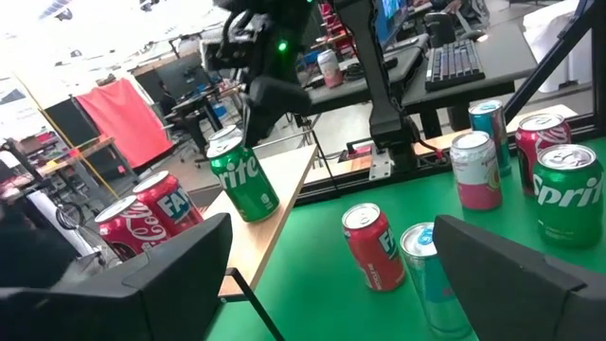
To avoid the pink-red can located at (131, 228), the gripper should sidestep right.
From the jaws, the red can located at (369, 236) is off to the right as seen in the photo.
The vertical direction in the image that takes the gripper away from the red can located at (369, 236) is up.
